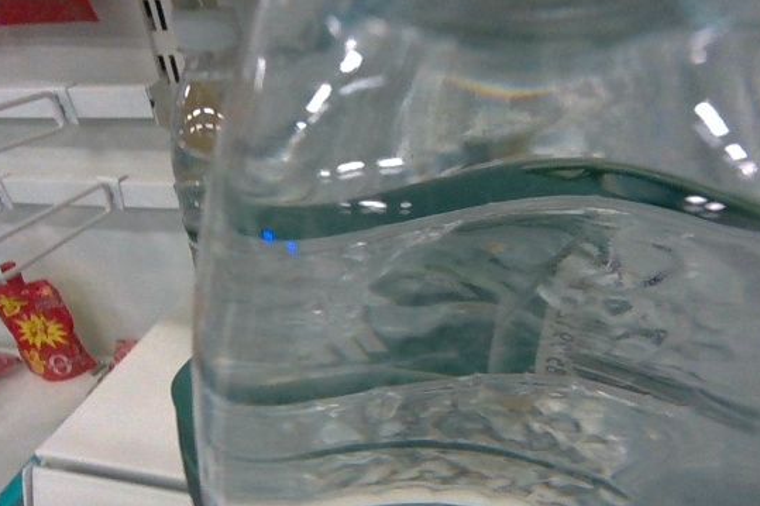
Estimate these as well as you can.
The red pouch located at <31, 309> appears at a camera distance of seventy centimetres.
The image puts the bottle located at <207, 34> at a depth of twenty-seven centimetres.
Based on the photo, the length of the red pouch located at <31, 309> is estimated at fifteen centimetres.
